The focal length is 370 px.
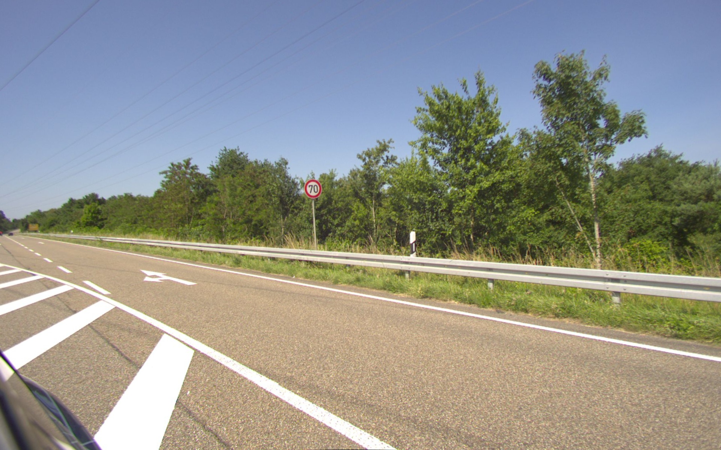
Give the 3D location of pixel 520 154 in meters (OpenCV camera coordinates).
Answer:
(5.27, -2.14, 11.95)

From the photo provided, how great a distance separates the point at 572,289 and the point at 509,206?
243 inches

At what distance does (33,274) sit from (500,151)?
647 inches

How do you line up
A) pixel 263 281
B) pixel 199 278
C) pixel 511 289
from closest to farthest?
pixel 511 289
pixel 263 281
pixel 199 278

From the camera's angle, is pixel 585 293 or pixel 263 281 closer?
pixel 585 293

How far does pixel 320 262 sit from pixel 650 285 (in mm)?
7774

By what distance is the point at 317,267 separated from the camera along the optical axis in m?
11.2

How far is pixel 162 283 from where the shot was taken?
10123 mm

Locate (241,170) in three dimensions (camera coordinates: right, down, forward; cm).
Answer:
(-1308, -592, 4311)

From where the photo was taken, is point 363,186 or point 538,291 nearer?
point 538,291

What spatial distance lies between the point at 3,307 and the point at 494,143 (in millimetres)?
13693

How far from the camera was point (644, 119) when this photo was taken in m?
10.5

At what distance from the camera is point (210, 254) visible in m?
16.9

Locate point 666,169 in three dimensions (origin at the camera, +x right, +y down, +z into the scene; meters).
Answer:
(41.27, -6.96, 49.57)

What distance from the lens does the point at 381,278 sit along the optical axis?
350 inches

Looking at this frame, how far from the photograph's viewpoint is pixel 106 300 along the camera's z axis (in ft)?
25.4

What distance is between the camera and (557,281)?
20.2 feet

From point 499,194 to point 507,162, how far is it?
181 centimetres

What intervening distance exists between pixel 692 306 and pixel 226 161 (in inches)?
1719

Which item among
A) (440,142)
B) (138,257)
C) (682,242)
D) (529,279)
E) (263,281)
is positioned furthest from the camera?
(682,242)

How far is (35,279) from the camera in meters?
11.7

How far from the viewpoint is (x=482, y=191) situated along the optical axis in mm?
12212

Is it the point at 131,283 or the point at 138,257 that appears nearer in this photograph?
the point at 131,283
